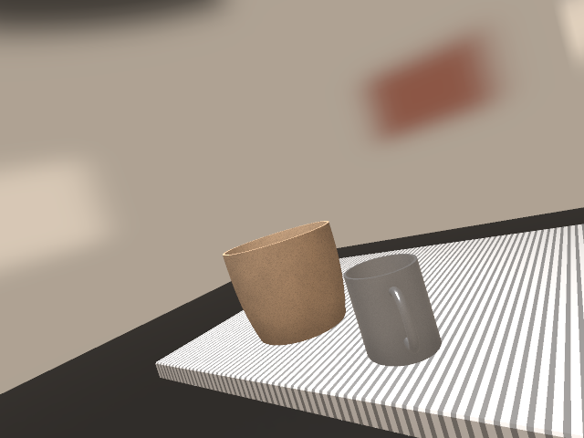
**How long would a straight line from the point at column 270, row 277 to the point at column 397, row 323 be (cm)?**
18.7

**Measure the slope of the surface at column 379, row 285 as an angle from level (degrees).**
90

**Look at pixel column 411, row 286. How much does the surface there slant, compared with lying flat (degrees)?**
90

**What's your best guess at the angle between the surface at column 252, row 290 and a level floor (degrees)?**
87

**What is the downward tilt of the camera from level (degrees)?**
3

